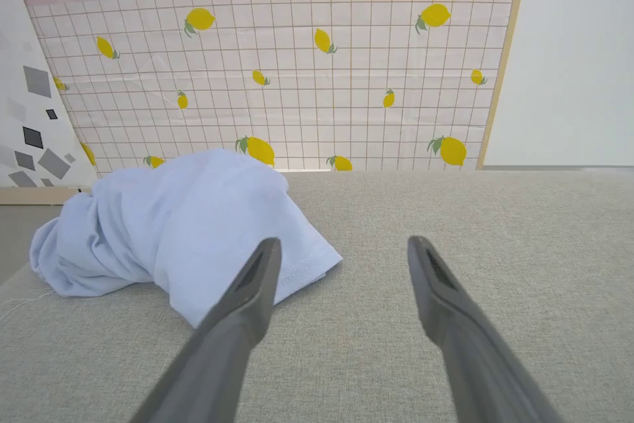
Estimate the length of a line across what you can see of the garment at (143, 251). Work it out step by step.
Real span ≈ 24.5 cm
Edge pixels: (42, 280), (299, 208)
Apparent span = √((299 - 42)² + (280 - 208)²) = 267 px
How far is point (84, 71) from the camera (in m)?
0.89
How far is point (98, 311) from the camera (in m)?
0.27
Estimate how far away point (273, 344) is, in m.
0.23
